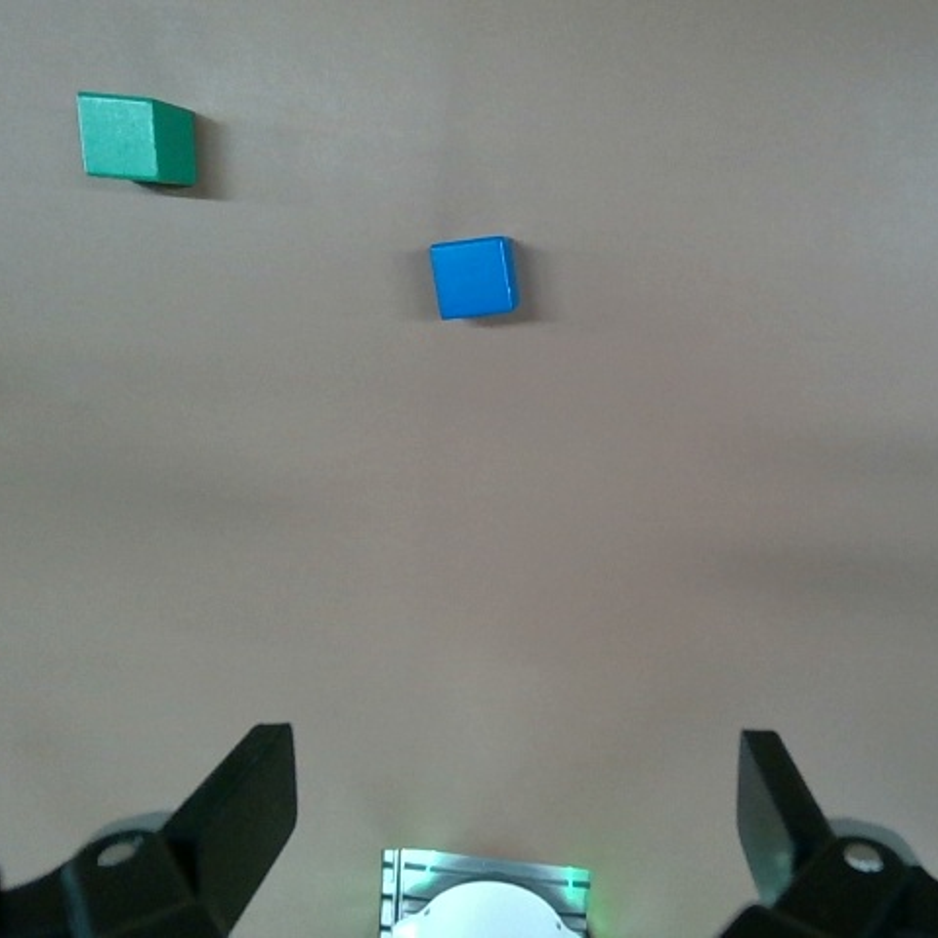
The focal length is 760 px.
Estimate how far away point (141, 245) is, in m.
0.548
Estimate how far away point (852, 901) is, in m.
0.096
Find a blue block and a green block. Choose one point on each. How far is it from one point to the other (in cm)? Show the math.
Blue block: pixel (473, 278), depth: about 50.5 cm
Green block: pixel (135, 139), depth: about 47.8 cm
Difference in the image plane: about 22.9 cm
Depth difference = 50.5 - 47.8 = 2.7 cm
Distance = sqrt(difference in the image plane^2 + depth difference^2) = sqrt(22.9^2 + 2.7^2) = 23.1 cm
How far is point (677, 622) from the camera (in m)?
0.629
